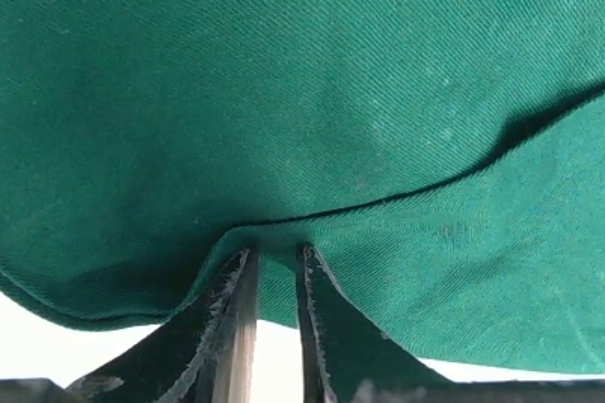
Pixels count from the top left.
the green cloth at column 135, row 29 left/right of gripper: Left
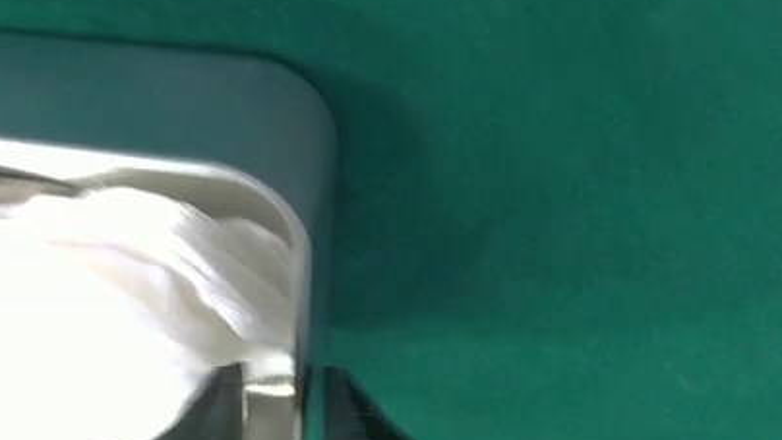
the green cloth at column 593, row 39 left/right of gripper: Right
